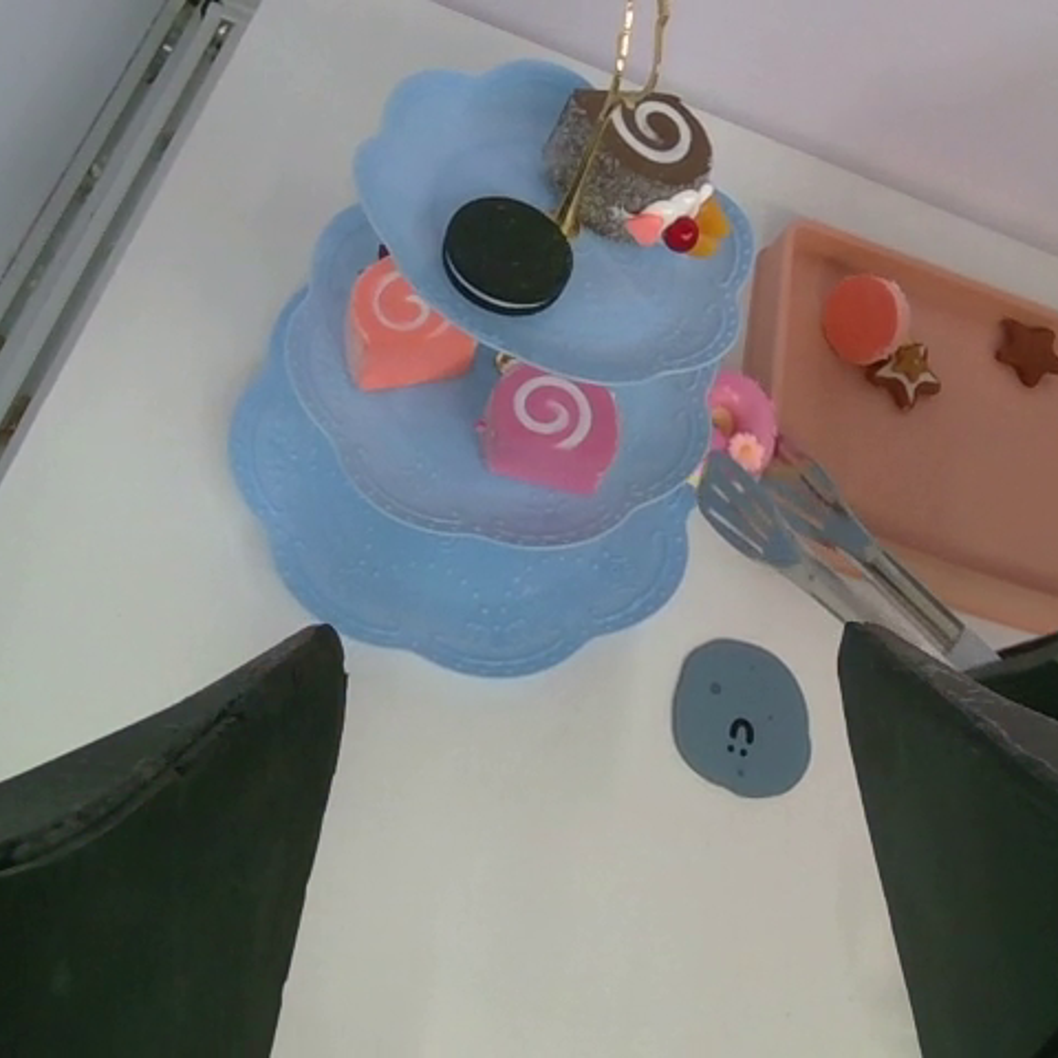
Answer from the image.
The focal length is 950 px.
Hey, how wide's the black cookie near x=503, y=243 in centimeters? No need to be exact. 4cm
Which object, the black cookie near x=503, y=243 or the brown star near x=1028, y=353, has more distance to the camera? the brown star
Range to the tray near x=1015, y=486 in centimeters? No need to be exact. 63cm
